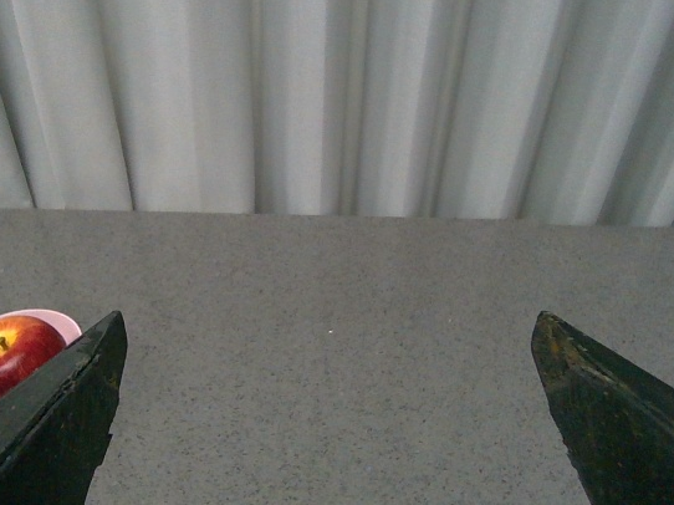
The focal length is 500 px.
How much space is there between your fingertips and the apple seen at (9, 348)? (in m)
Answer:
about 0.352 meters
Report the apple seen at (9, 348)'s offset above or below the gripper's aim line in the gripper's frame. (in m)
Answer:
down: 0.205 meters
